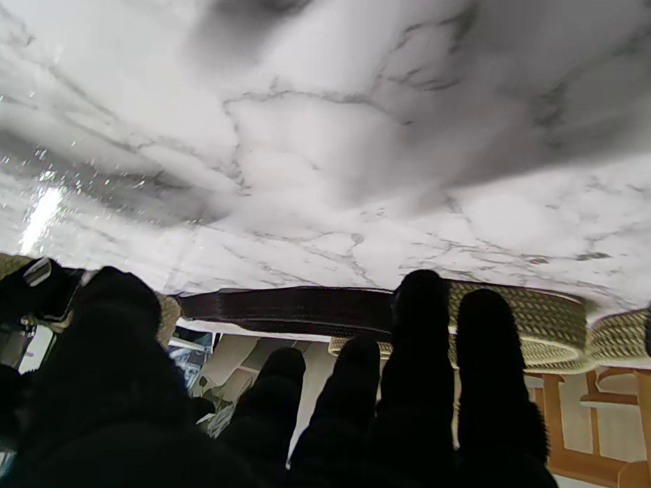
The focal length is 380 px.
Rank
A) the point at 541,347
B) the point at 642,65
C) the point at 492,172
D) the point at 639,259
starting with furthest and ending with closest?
1. the point at 541,347
2. the point at 639,259
3. the point at 492,172
4. the point at 642,65

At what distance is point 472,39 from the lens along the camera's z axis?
0.332 ft

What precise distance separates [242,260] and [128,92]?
0.19 meters

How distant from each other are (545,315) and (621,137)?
0.15 metres

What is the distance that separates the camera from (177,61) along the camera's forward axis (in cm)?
13.0

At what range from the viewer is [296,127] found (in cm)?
14.8

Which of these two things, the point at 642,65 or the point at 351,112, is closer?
the point at 642,65

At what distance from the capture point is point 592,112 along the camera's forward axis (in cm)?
11.4

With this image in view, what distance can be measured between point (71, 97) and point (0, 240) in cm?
44.5

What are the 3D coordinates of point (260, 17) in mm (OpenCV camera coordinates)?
(-18, -63, 108)

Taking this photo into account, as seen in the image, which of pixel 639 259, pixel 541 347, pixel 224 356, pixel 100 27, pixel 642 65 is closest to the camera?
pixel 642 65

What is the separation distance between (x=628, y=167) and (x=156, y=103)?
17.5 cm

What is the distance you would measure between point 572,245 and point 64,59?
232mm

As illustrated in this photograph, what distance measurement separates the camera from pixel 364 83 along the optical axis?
122mm

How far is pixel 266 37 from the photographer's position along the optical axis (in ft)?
0.37

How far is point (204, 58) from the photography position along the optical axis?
126 millimetres

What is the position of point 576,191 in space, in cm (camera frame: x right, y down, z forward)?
(9.7, -2.0, 14.9)

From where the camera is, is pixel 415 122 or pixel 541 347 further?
pixel 541 347

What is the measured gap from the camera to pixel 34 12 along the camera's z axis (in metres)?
0.12

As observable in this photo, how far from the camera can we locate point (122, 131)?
0.18m

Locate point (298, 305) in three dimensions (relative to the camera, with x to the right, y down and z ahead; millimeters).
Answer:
(-26, 58, 355)
